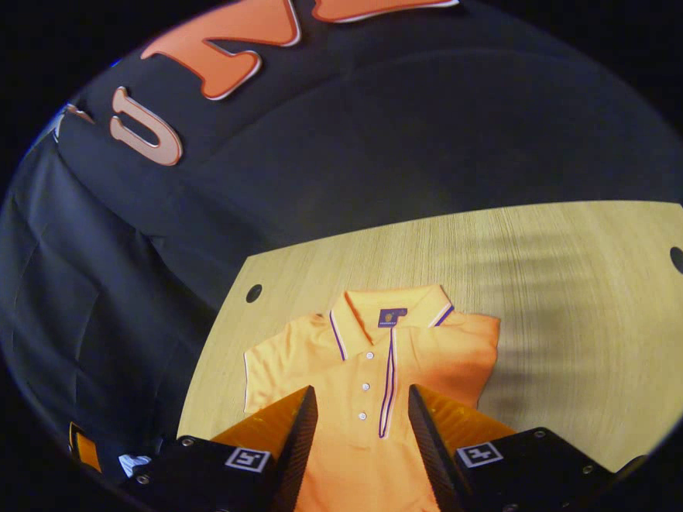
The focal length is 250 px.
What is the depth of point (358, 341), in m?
0.301
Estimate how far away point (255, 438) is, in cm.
8.2
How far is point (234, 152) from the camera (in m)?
0.330
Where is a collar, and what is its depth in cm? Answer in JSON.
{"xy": [354, 316], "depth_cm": 32.7}
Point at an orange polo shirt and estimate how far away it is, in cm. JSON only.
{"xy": [392, 341], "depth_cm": 26.9}
